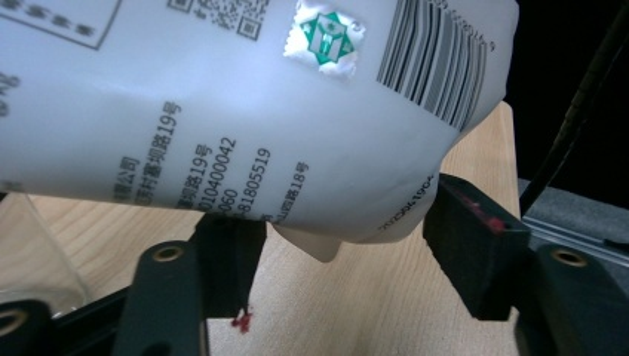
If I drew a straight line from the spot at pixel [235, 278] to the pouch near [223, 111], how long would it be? About 3.9cm.
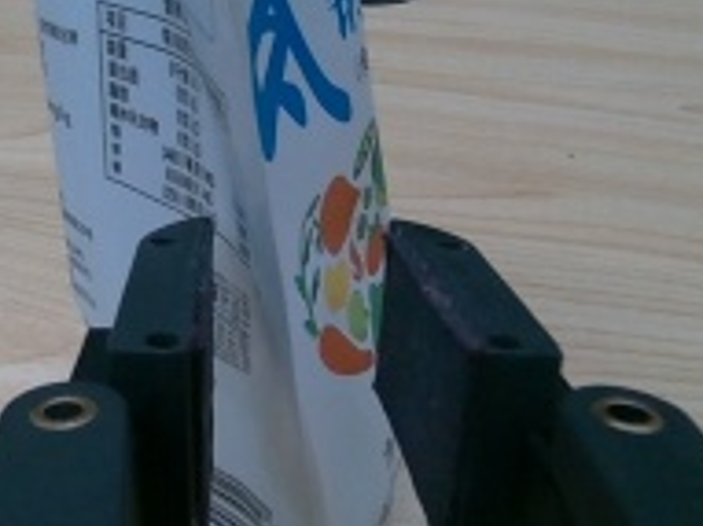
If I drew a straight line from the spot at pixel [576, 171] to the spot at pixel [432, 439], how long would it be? About 20.1cm.
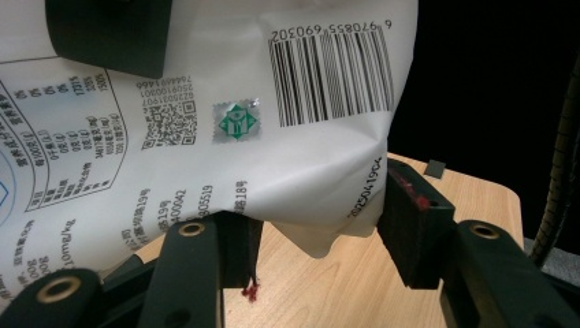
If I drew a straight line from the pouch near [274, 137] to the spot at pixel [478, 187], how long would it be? About 35.5cm.
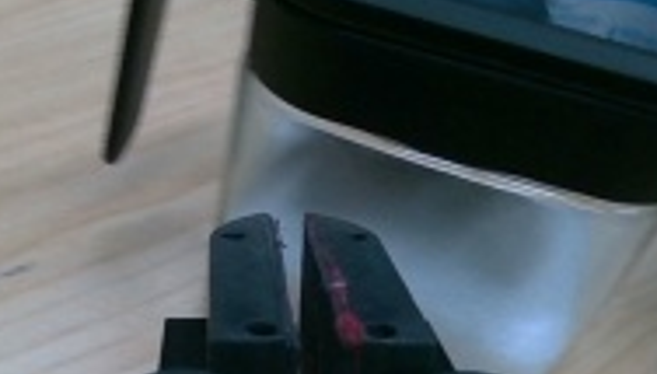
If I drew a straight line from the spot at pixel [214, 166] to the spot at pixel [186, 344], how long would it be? About 12.4cm.
